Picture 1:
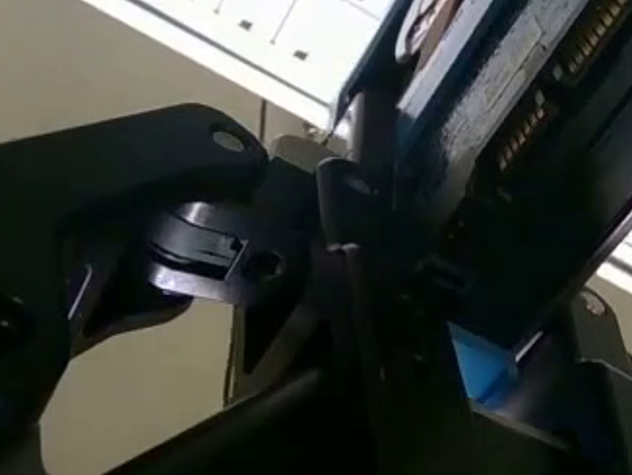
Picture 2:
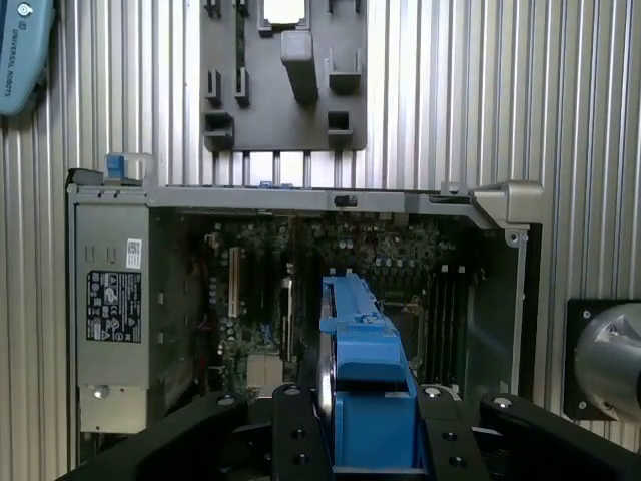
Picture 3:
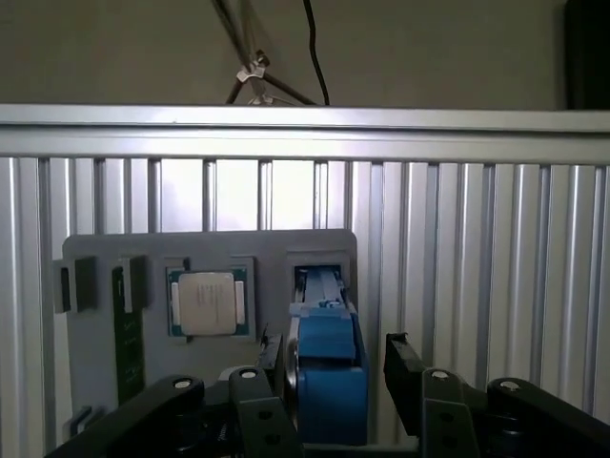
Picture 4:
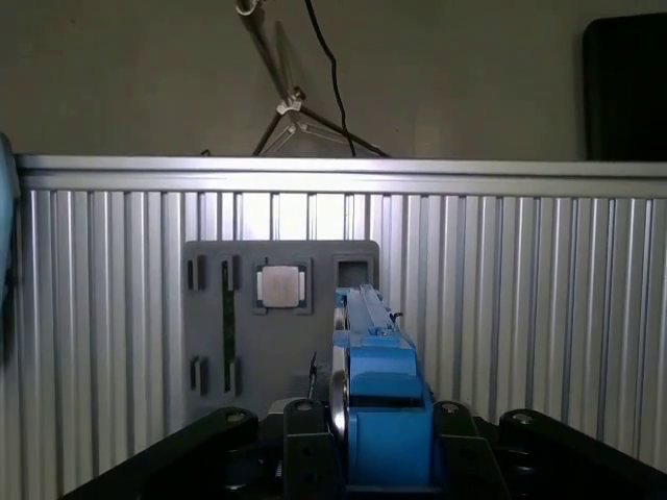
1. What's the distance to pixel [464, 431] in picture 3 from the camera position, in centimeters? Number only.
7.9
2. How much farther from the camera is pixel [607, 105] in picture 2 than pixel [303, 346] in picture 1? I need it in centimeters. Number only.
39.3
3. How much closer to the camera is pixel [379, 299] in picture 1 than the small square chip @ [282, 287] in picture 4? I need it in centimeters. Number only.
32.5
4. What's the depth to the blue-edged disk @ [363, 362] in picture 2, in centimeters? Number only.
10.4
